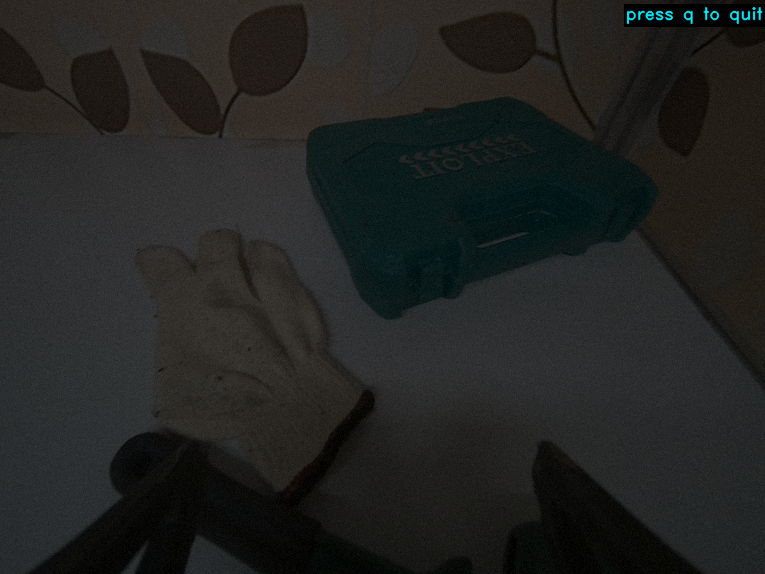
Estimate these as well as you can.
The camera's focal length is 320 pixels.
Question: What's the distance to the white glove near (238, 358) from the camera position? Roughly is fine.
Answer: 193 mm.

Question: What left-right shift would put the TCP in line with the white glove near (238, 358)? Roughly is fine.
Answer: 77 mm left.

